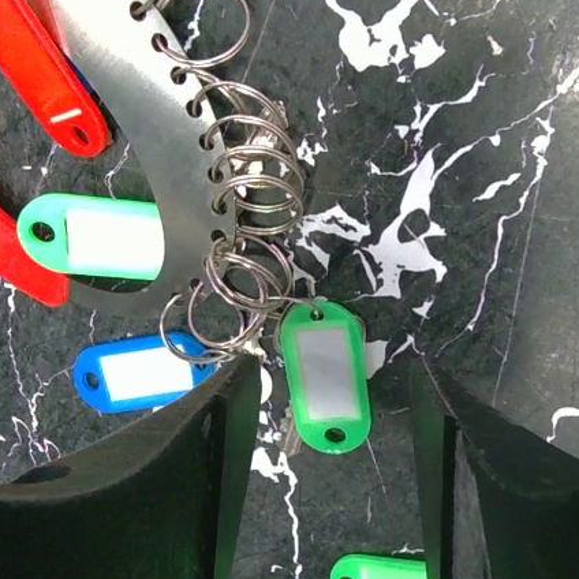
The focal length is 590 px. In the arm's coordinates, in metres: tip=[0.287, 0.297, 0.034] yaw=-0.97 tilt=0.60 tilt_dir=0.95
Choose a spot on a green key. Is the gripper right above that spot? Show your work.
Green key: pixel (324, 339)
Spot straight below the gripper: (343, 348)
Gap right in the picture ≈ -0.006 m
Gap up in the picture ≈ 0.003 m
Picture right, in the arm's axes = (cos(yaw), sin(yaw)) = (cos(-0.97), sin(-0.97)) = (0.565, -0.825)
Picture up, in the arm's axes = (-sin(yaw), cos(yaw)) = (0.825, 0.565)
Move = gap right × picture right + gap up × picture up = -0.006 × (0.565, -0.825) + 0.003 × (0.825, 0.565) = (-0.001, 0.007) m
New position = tip + move = (0.287, 0.297) + (-0.001, 0.007) = (0.286, 0.304) m
Distance to move = √((-0.001)² + 0.007²) = 0.007 m
Lined up (within 0.02 m)? 0.007 < 0.02, so yes
